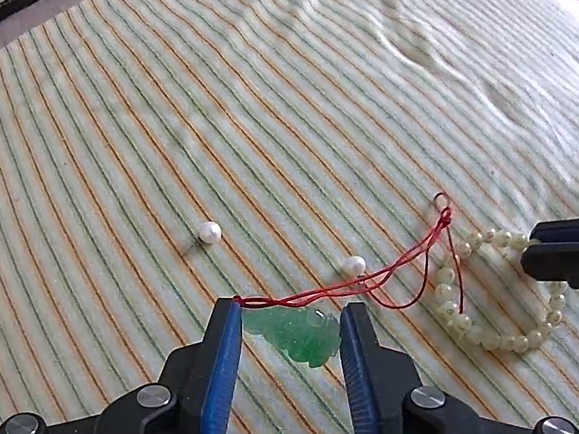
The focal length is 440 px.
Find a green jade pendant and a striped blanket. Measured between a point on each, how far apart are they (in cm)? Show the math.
Green jade pendant: pixel (303, 333), depth ≈ 11.8 cm
Striped blanket: pixel (315, 70), depth ≈ 22.9 cm
Gap across the image ≈ 10.8 cm
Depth gap = 22.9 − 11.8 = 11.1 cm
Total distance = √(gap across the image² + depth gap²) = √(10.8² + 11.1²) = 15.5 cm
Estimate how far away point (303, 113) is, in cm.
21.4
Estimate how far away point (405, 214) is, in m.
0.191
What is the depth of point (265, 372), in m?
0.154
